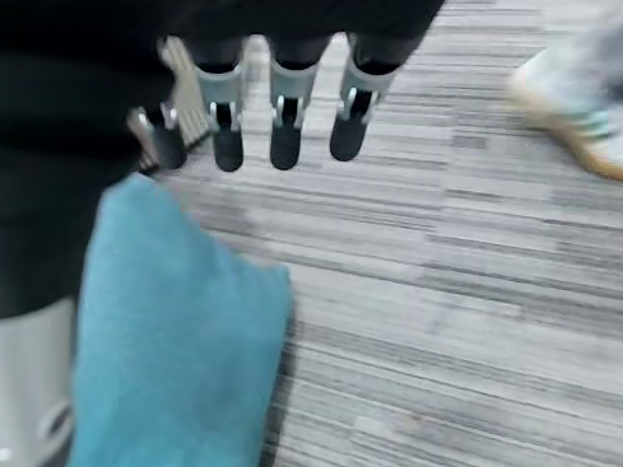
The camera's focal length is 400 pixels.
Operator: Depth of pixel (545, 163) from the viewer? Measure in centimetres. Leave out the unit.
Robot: 68.4
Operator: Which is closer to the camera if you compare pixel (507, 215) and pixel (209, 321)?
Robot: pixel (209, 321)
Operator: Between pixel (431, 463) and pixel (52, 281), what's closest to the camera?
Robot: pixel (52, 281)
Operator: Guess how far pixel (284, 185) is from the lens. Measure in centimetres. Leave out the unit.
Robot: 70.1
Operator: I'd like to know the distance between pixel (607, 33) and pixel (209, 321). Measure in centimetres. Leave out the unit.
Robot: 63.9
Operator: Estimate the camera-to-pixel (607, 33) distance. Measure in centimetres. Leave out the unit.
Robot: 58.3
